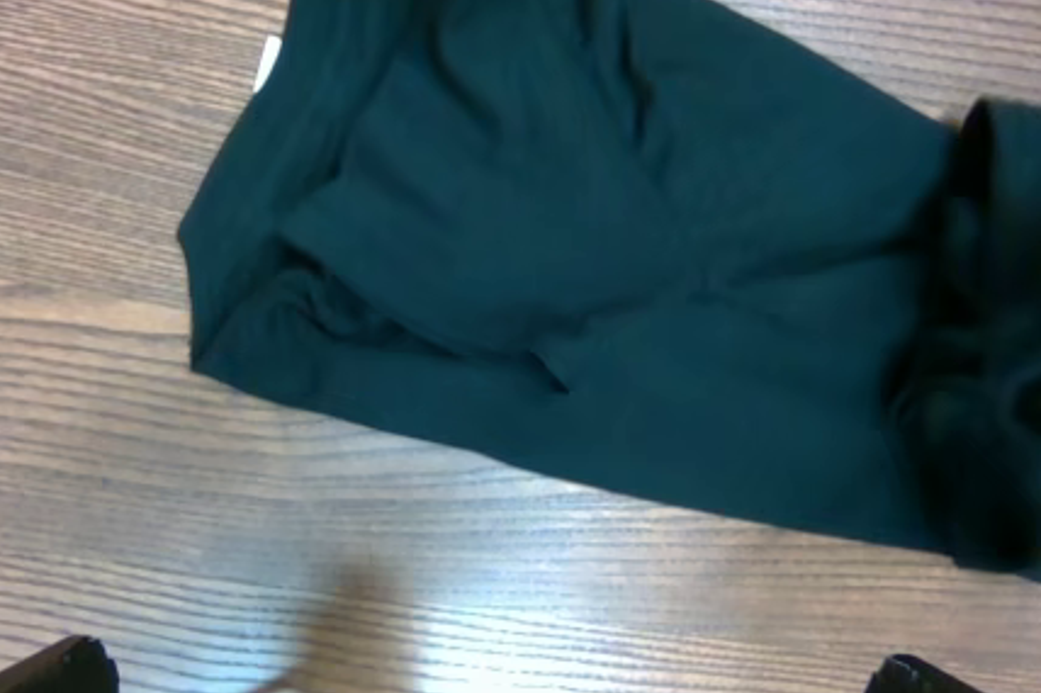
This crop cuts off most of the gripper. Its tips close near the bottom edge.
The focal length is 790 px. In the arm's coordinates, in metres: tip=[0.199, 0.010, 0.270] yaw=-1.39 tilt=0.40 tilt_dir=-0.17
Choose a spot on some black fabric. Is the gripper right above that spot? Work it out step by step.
Black fabric: at (592, 246)
Spot straight below the gripper: (404, 427)
Error right in the picture: about 0.088 m
Error up in the picture: about 0.087 m
Picture right, in the arm's axes = (cos(yaw), sin(yaw)) = (cos(-1.39), sin(-1.39)) = (0.180, -0.984)
Picture up, in the arm's axes = (-sin(yaw), cos(yaw)) = (0.984, 0.180)
Move = error right * picture right + error up * picture up = 0.088 * (0.180, -0.984) + 0.087 * (0.984, 0.180) = (0.101, -0.071) m
Goal = tip + move = (0.199, 0.010) + (0.101, -0.071) = (0.300, -0.061) m
Length of the move = sqrt(0.101^2 + (-0.071)^2) = 0.123 m
Lined up (within 0.02 m)? 0.123 >= 0.02, so no
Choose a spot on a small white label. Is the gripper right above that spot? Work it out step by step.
Small white label: at (273, 40)
Spot straight below the gripper: (404, 427)
Error right in the picture: about -0.059 m
Error up in the picture: about 0.173 m
Picture right, in the arm's axes = (cos(yaw), sin(yaw)) = (cos(-1.39), sin(-1.39)) = (0.180, -0.984)
Picture up, in the arm's axes = (-sin(yaw), cos(yaw)) = (0.984, 0.180)
Move = error right * picture right + error up * picture up = -0.059 * (0.180, -0.984) + 0.173 * (0.984, 0.180) = (0.160, 0.089) m
Goal = tip + move = (0.199, 0.010) + (0.160, 0.089) = (0.359, 0.099) m
Length of the move = sqrt(0.160^2 + 0.089^2) = 0.183 m
Lined up (within 0.02 m)? 0.183 >= 0.02, so no
